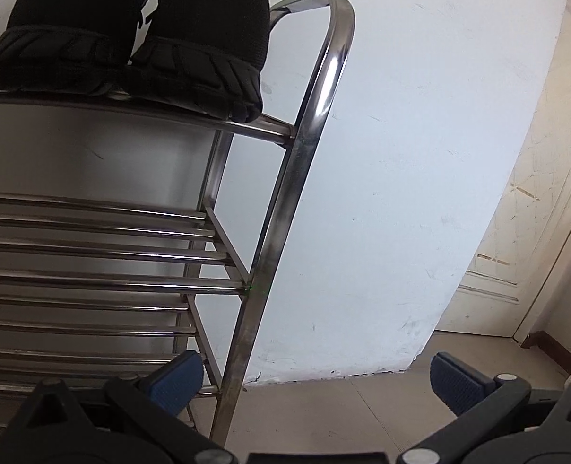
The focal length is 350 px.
> How far is it from the shiny steel-tube shoe rack located at column 303, row 145 over to point column 301, row 203? In centimeters, please.
30.8
> What's the camera depth reading for the shiny steel-tube shoe rack located at column 303, row 145? In centimeters, please.
28.2
> Say the depth of point column 196, row 201. In centimeters, please.
50.9
